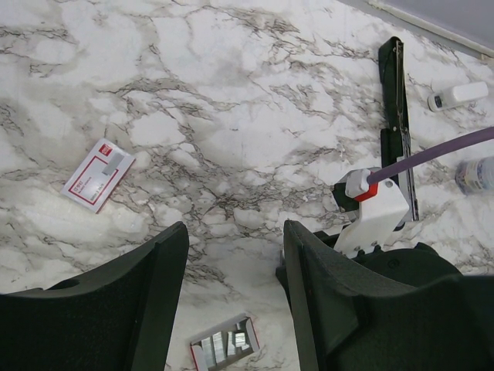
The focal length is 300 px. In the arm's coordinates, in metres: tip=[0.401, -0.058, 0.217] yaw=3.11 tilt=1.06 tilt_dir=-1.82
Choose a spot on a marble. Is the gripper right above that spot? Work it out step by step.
Marble: pixel (244, 104)
Going straight down, the gripper lands at: (175, 230)
Error right in the picture: about 0.079 m
Error up in the picture: about 0.156 m
Picture right, in the arm's axes = (cos(yaw), sin(yaw)) = (cos(3.11), sin(3.11)) = (-1.000, 0.032)
Picture up, in the arm's axes = (-sin(yaw), cos(yaw)) = (-0.032, -1.000)
Move = error right * picture right + error up * picture up = 0.079 * (-1.000, 0.032) + 0.156 * (-0.032, -1.000) = (-0.084, -0.153) m
Goal = tip + move = (0.401, -0.058) + (-0.084, -0.153) = (0.317, -0.211) m
Distance to move = sqrt((-0.084)^2 + (-0.153)^2) = 0.175 m
Lined up (within 0.02 m)? 0.175 >= 0.02, so no
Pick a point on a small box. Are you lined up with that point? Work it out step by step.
Small box: pixel (106, 162)
Going straight down, the gripper lands at: (175, 230)
Error right in the picture: about -0.072 m
Error up in the picture: about 0.068 m
Picture right, in the arm's axes = (cos(yaw), sin(yaw)) = (cos(3.11), sin(3.11)) = (-1.000, 0.032)
Picture up, in the arm's axes = (-sin(yaw), cos(yaw)) = (-0.032, -1.000)
Move = error right * picture right + error up * picture up = -0.072 * (-1.000, 0.032) + 0.068 * (-0.032, -1.000) = (0.070, -0.070) m
Goal = tip + move = (0.401, -0.058) + (0.070, -0.070) = (0.471, -0.128) m
Distance to move = sqrt(0.070^2 + (-0.070)^2) = 0.099 m
Lined up (within 0.02 m)? 0.099 >= 0.02, so no
